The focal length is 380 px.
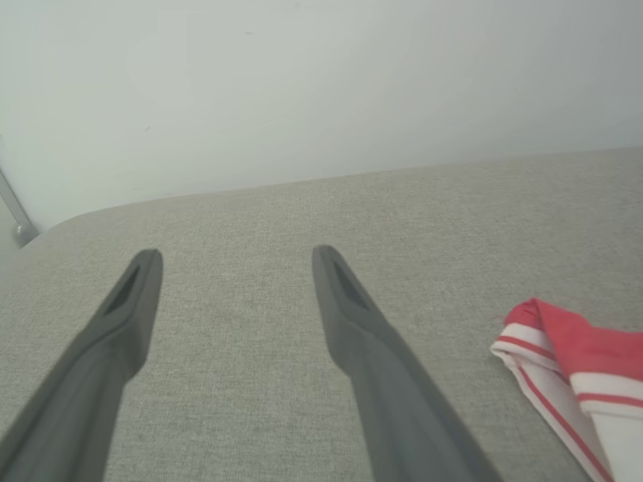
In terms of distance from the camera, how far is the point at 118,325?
7.4 cm

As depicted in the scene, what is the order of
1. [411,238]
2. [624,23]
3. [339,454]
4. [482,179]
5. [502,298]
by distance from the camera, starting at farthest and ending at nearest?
[624,23]
[482,179]
[411,238]
[502,298]
[339,454]

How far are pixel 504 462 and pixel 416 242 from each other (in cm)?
16.9

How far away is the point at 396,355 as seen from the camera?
0.072m

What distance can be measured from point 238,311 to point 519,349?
0.171 meters

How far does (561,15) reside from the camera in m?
0.551

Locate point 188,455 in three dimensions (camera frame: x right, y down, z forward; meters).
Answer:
(-0.069, 0.113, 0.192)

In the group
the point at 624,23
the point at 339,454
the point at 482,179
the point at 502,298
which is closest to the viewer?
the point at 339,454

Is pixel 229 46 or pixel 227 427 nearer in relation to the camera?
pixel 227 427

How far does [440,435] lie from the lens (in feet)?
0.200

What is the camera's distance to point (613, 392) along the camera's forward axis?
0.176 m

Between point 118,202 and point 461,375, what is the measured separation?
72.4cm

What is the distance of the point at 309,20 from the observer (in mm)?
544

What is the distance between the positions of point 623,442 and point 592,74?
599 mm

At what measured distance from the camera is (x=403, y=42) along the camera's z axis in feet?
1.851

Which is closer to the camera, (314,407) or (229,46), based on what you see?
(314,407)

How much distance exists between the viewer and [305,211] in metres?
0.393

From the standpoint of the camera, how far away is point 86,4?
1.702ft

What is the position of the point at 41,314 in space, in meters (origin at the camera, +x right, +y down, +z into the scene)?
(-0.242, 0.065, 0.296)

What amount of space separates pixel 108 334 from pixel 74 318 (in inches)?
10.52

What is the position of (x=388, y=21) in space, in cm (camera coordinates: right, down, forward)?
(9.4, -31.2, 54.8)

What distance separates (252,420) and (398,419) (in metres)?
0.165

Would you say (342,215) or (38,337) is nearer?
(38,337)
